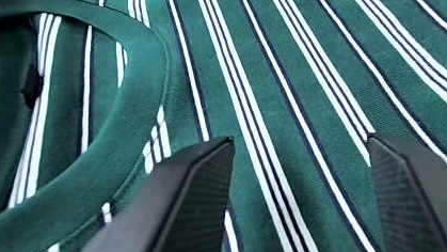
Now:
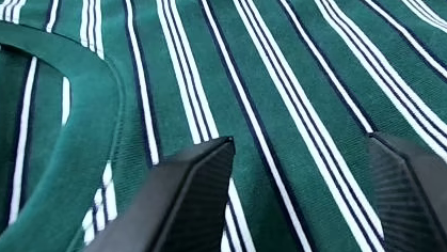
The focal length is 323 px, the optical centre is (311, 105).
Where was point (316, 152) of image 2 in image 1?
[335, 99]
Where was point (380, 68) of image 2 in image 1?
[392, 29]
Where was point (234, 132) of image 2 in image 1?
[263, 84]
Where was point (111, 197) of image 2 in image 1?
[164, 133]
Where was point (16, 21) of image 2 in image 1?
out of view
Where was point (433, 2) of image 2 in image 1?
out of view
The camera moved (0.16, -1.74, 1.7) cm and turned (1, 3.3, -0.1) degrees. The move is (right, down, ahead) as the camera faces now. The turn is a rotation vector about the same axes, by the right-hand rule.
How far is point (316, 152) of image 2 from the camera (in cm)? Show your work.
In image 1: (335, 99)
Lens distortion: small
Without the rotation = (335, 99) rotated by (-1, -3.3, 0.1) degrees = (316, 105)
Disparity in y = 105 - 152 = -47 px
Pixels from centre = 105 - 105 = 0 px
Depth = (focal length * move down - pixels from centre * move ahead) / disparity = (323 * (-1.74) - 0 * 1.7) / (-47) = (-562.02 - 0) / (-47) = -562.02 / (-47) = 12.0 cm
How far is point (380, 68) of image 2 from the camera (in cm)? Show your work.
In image 1: (392, 29)
Lens distortion: small
Without the rotation = (392, 29) rotated by (-1, -3.3, 0.1) degrees = (372, 36)
Disparity in y = 36 - 68 = -32 px
Pixels from centre = 36 - 105 = -69 px
Depth = (focal length * move down - pixels from centre * move ahead) / disparity = (323 * (-1.74) - (-69) * 1.7) / (-32) = (-562.02 - (-117.3)) / (-32) = -444.72 / (-32) = 13.9 cm
